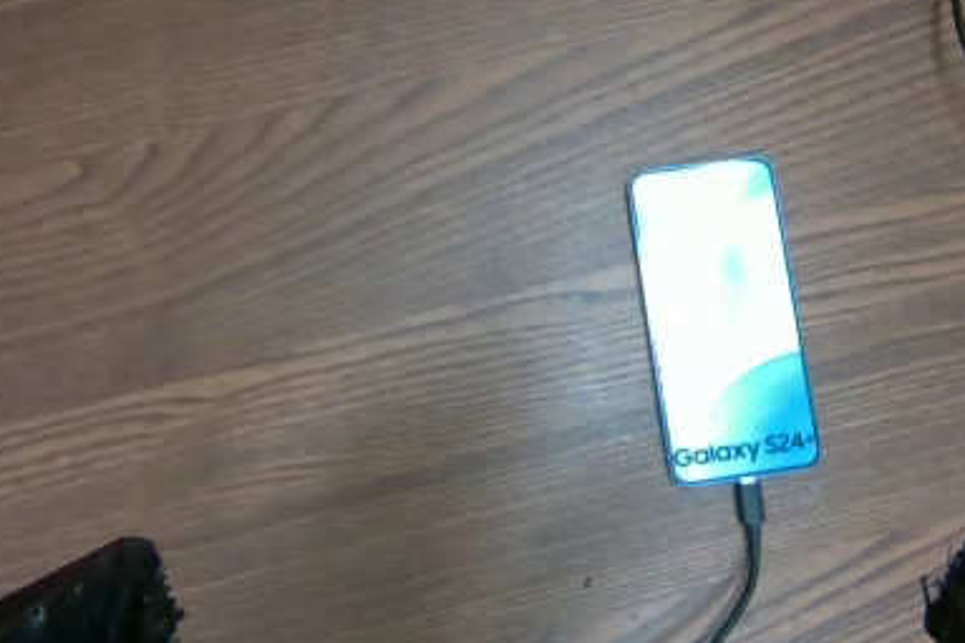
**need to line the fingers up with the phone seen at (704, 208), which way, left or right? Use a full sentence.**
Relative to the gripper, the phone seen at (704, 208) is on the right.

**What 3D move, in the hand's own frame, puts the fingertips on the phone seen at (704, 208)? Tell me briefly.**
You'd move 2.7 inches right, 2.8 inches down and 12.6 inches forward.

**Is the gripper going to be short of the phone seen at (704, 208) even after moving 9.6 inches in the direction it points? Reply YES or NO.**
YES

